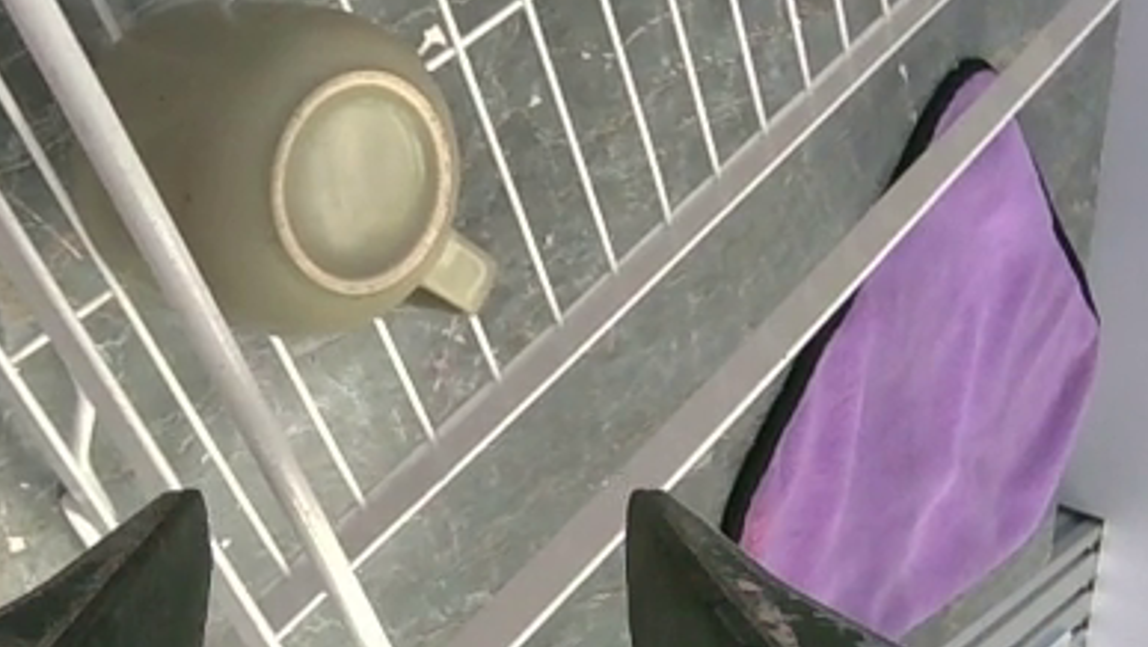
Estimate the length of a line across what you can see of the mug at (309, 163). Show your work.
True size ≈ 6.3 cm
Opposite edges: (228, 7), (385, 309)
Size in pixels = √((385 - 228)² + (309 - 7)²) = 340 px
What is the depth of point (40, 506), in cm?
28.6
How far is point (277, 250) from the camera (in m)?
0.20
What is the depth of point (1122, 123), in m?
0.69
